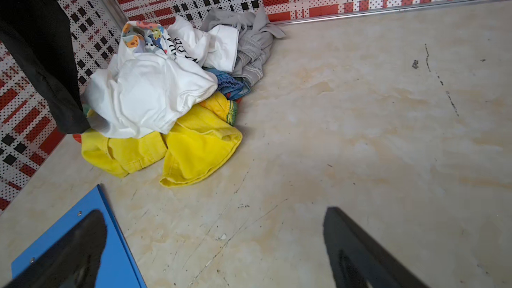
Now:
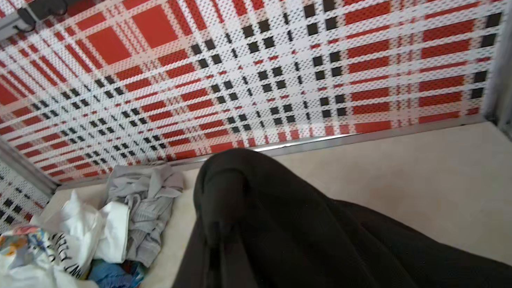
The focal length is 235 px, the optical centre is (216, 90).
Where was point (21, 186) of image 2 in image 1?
[113, 30]
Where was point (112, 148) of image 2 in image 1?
[202, 2]
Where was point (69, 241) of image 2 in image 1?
[183, 43]
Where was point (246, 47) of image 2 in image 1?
out of view
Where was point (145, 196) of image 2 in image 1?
[250, 28]
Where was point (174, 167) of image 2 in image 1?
hidden
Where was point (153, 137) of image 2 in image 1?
out of view
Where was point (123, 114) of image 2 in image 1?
out of view
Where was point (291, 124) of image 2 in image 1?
out of view
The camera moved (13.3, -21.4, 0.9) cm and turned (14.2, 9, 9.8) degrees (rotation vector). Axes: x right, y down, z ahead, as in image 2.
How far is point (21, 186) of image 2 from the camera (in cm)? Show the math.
Match in image 1: (113, 30)
Lens distortion: small, but non-square pixels can throw off triangulation
Depth ≈ 75.6 cm
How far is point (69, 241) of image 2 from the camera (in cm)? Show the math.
Match in image 1: (183, 43)
Lens distortion: small, but non-square pixels can throw off triangulation
Depth ≈ 42.4 cm
